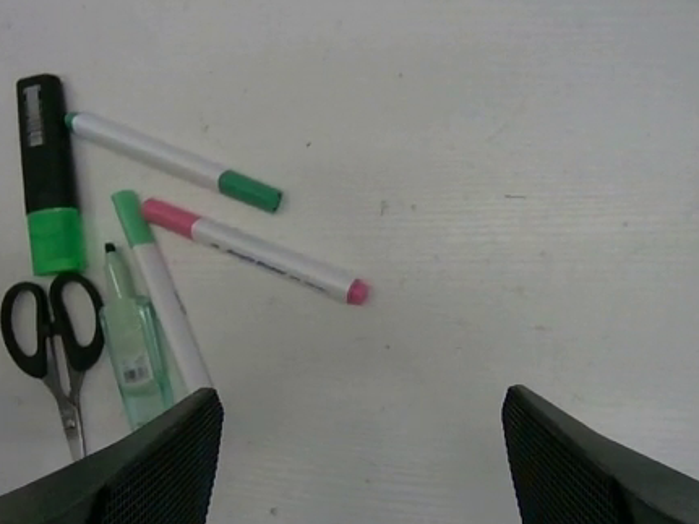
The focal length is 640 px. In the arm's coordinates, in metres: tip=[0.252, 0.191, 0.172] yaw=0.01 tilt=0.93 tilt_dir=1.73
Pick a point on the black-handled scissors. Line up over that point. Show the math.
Black-handled scissors: at (54, 322)
Spot straight below the gripper: (428, 365)
Offset right in the image ≈ -0.194 m
Offset up in the image ≈ 0.020 m
Image right, in the arm's axes = (cos(yaw), sin(yaw)) = (cos(0.01), sin(0.01)) = (1.000, 0.010)
Image up, in the arm's axes = (-sin(yaw), cos(yaw)) = (-0.010, 1.000)
Move = offset right × image right + offset up × image up = -0.194 × (1.000, 0.010) + 0.020 × (-0.010, 1.000) = (-0.194, 0.018) m
Target = tip + move = (0.252, 0.191) + (-0.194, 0.018) = (0.058, 0.209) m
Distance to move = √((-0.194)² + 0.018²) = 0.195 m
Already lined up (within 0.02 m)? 0.195 ≥ 0.02, so no
